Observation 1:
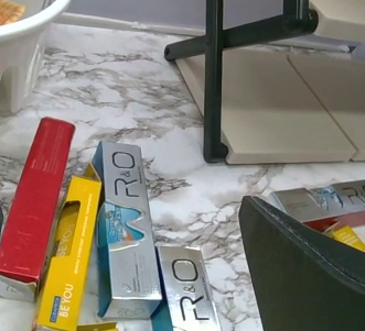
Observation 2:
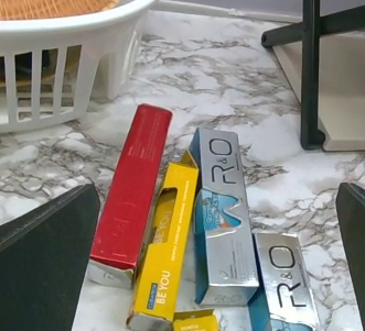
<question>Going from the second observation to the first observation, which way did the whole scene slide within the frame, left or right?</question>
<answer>left</answer>
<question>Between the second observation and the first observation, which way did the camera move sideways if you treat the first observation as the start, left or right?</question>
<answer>left</answer>
